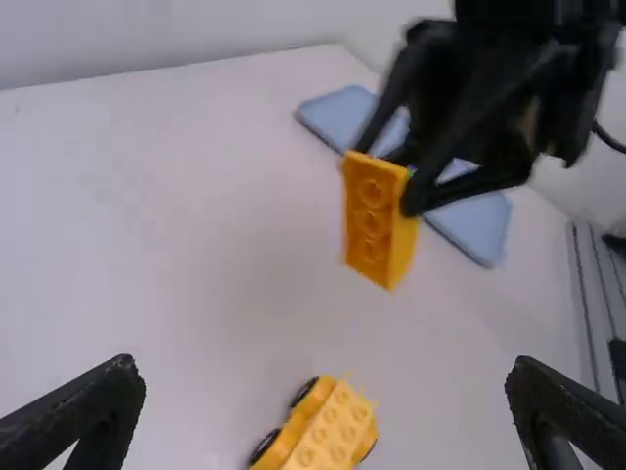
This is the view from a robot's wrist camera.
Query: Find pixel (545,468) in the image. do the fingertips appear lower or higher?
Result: higher
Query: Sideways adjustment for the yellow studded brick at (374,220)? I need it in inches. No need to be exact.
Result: right: 1 in
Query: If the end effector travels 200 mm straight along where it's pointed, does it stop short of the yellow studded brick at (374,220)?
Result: no
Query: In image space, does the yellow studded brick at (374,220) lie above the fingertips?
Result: yes
